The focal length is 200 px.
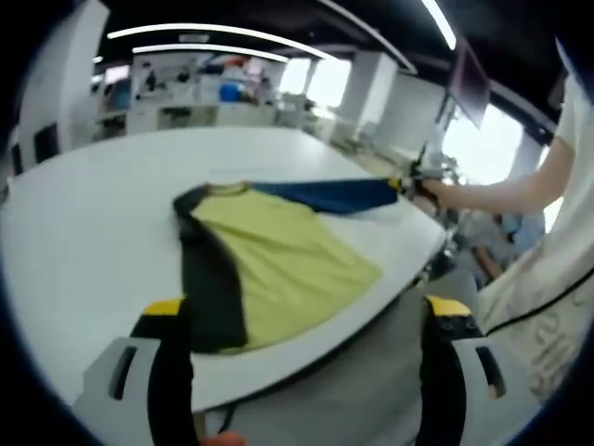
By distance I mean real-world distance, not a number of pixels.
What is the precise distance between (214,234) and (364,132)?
169.17 inches

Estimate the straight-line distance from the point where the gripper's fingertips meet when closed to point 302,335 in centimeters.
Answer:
18.6

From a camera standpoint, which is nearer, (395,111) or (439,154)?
(439,154)

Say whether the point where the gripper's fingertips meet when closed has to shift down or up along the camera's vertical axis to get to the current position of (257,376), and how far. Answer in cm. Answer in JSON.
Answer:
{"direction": "down", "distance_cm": 15.8}

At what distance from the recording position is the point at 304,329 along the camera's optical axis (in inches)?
10.59

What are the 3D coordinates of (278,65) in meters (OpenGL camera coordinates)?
(-1.182, 6.875, -6.958)

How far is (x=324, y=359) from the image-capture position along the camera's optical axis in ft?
0.787

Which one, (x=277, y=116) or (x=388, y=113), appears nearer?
(x=277, y=116)

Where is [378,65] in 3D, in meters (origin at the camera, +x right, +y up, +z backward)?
(1.635, 3.392, -3.219)

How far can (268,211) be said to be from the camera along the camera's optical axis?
48.3 centimetres

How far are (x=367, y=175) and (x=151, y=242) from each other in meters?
0.902

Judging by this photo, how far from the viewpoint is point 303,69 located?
6.155 m

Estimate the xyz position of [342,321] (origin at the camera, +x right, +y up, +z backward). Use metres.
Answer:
(0.062, -0.173, -0.296)

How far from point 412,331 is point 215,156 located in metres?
0.801

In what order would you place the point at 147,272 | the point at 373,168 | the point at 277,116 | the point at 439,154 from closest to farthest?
the point at 147,272 < the point at 439,154 < the point at 277,116 < the point at 373,168

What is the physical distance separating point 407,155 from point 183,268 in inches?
98.82

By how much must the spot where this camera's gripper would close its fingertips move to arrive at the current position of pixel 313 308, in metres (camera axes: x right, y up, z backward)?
(0.016, -0.100, -0.178)

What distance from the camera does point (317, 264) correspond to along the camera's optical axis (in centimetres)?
38.6

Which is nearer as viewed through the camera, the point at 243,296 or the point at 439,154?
the point at 243,296

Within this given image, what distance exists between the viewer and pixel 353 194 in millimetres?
576

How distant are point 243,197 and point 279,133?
0.813m

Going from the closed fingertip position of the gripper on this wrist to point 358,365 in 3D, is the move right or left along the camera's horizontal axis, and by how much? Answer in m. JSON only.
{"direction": "right", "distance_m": 0.086}

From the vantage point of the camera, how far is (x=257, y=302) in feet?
0.938

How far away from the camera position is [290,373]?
207 mm

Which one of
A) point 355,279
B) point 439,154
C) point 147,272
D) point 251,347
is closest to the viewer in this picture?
point 251,347

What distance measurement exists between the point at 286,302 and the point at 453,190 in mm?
478

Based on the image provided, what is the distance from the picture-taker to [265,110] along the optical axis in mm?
2330
